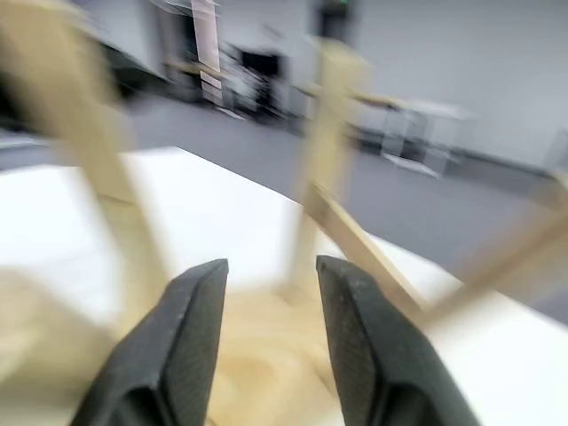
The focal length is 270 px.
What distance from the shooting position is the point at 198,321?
0.07 metres

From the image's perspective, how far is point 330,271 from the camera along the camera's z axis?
0.09 meters

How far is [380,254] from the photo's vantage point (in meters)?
0.20

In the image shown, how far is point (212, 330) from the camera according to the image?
0.08 metres

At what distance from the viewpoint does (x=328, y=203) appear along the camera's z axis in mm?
233

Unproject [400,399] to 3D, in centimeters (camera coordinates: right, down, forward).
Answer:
(2.4, 3.4, 5.4)

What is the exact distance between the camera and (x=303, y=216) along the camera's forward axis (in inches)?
10.34

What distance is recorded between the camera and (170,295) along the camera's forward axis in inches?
2.76

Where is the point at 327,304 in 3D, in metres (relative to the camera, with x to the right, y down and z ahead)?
(0.015, 0.024, 0.088)

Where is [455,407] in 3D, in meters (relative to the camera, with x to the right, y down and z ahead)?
(0.032, 0.032, 0.049)

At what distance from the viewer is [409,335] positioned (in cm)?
6.1

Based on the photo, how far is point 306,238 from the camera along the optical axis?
0.908 feet
